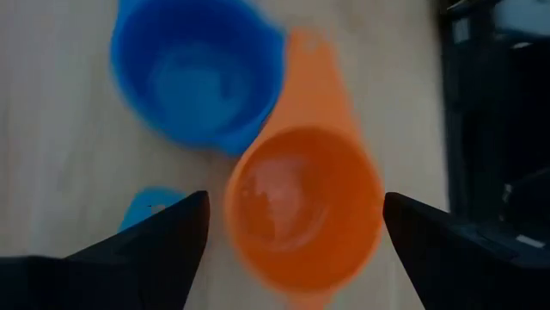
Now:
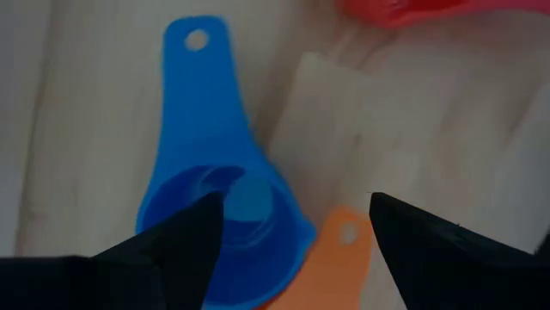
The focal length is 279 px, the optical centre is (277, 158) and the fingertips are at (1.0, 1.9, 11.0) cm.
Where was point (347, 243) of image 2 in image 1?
[313, 50]
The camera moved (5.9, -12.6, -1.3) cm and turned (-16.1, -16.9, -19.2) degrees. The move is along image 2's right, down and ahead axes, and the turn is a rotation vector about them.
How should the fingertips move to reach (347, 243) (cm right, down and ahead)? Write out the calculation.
In image 1: (313, 50)
Lens distortion: small
Corrected for the turn = (313, 50) rotated by (16.1, 16.9, 19.2) degrees = (478, -33)
Disparity in y = -33 − 243 = -276 px
Pixels from centre = -33 − 158 = -191 px
Depth = (focal length × move down − pixels from centre × move ahead) / disparity = (279 × (-12.6) − (-191) × (-1.3)) / (-276) = (-3515.4 − 248.3) / (-276) = -3763.7 / (-276) = 13.6 cm
Right of the camera = (x − centre x) × depth / focal length = (347 − 277) × 13.6 / 279 = 3.4 cm
Down from the camera = (y − centre y) × depth / focal length = (243 − 158) × 13.6 / 279 = 4.1 cm
Offset = (right, down, depth) − fingertips = (3.4, 4.1, 13.6) − (1.0, 1.9, 11.0) = (2.4, 2.2, 2.6) cm
Between the fingers? no
